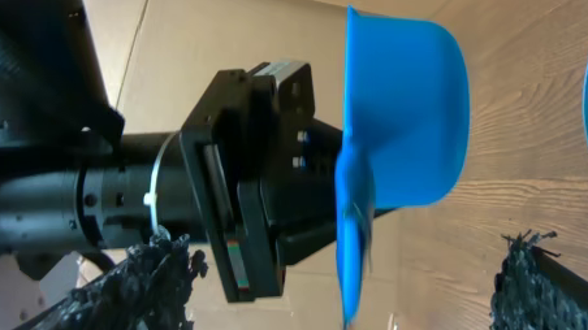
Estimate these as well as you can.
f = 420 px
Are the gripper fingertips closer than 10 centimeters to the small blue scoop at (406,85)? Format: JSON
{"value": true}

